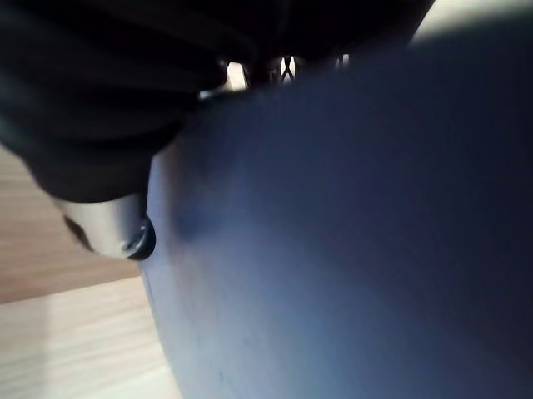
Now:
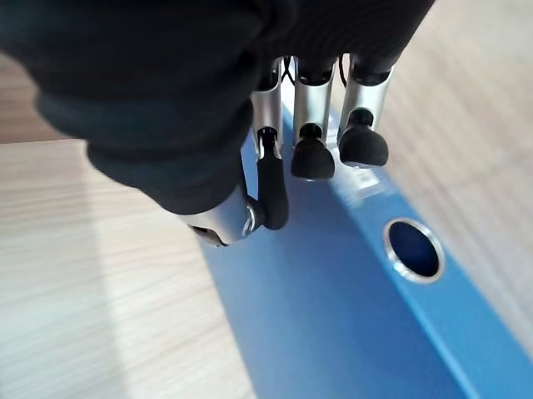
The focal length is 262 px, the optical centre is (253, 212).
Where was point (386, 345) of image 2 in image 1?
out of view
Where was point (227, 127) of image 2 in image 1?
on the gripper
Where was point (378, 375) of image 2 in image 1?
out of view
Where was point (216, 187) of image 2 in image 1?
on the gripper
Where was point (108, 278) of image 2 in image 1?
out of view
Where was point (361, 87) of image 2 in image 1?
moved
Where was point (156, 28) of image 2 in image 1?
on the gripper
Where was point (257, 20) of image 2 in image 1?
on the gripper
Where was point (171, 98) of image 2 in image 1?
on the gripper
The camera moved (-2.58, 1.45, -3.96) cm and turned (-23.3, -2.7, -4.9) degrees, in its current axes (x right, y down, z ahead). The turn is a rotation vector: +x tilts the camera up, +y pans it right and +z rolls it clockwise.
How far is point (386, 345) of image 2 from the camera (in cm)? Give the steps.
Same point in image 1: out of view, so can't triangulate
Estimated depth: about 11.8 cm
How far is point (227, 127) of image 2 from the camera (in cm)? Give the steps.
Same point in image 1: it moves with the camera, so can't triangulate
Estimated depth: about 6.4 cm
